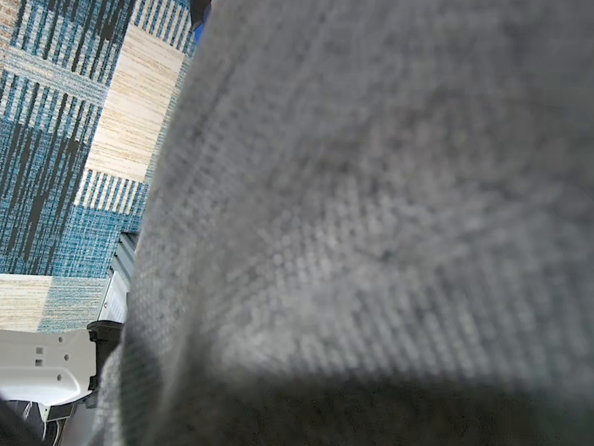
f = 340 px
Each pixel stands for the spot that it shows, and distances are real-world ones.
Query: Tell me how far it is between the spot at (116,142) and the spot at (57,72). Use a full sentence.
Result: The actual distance between the spot at (116,142) and the spot at (57,72) is close to 5.5 in.
Query: depth from camera for the spot at (57,72)
Use a full sentence.
Result: The spot at (57,72) has a depth from the camera of 21.3 in.
Query: Tell me how far it is between the spot at (132,202) and the spot at (1,177). Use a full sentence.
Result: Measured in 3D, the distance from the spot at (132,202) to the spot at (1,177) is 8.6 in.
Query: Please tell me the depth of the spot at (116,142) as seen from the camera. Use a full sentence.
Result: The depth of the spot at (116,142) is 25.2 in.
Query: I'd like to know the distance between the spot at (0,192) and the spot at (0,94). Use a full sentence.
Result: Measured in 3D, the distance from the spot at (0,192) to the spot at (0,94) is 5.9 in.
Query: Is the camera more than 57 in away from the spot at (132,202)? True or false?
Result: false
Query: Please verify whether the lens is less than 8 in from the spot at (58,341). True or false?
Result: false
Query: How far from the camera would you say the spot at (0,94) is? Use a full sentence.
Result: The image puts the spot at (0,94) at a depth of 19.9 in.
